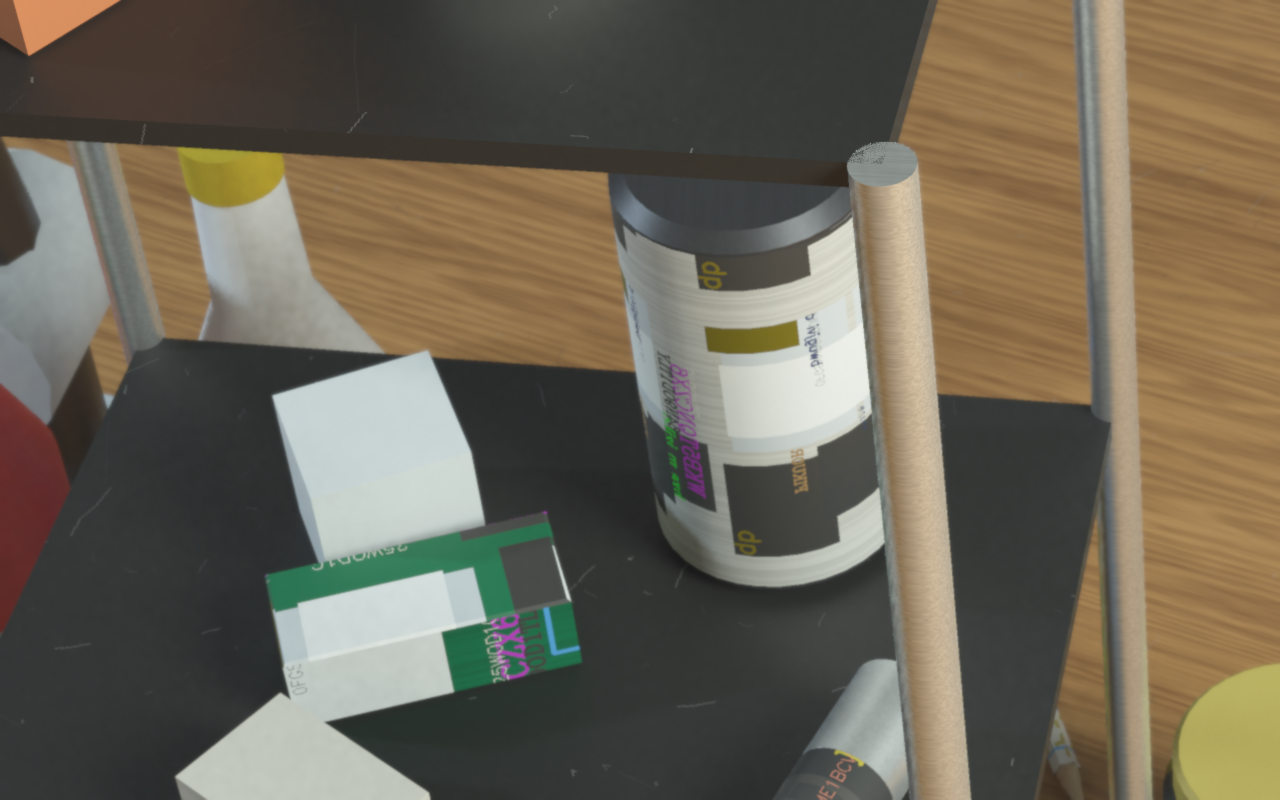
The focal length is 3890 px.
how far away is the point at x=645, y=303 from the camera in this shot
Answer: 0.955 meters.
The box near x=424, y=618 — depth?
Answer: 0.983 meters.
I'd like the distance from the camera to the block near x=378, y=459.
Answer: 1.000 meters.
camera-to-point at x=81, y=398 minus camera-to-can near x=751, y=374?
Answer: 0.452 meters.
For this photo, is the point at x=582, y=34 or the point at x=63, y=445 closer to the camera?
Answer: The point at x=582, y=34.
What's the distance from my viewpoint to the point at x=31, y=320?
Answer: 1.349 meters.
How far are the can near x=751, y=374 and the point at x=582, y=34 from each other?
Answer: 0.234 meters.
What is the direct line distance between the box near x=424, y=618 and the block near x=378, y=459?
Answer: 0.045 meters.
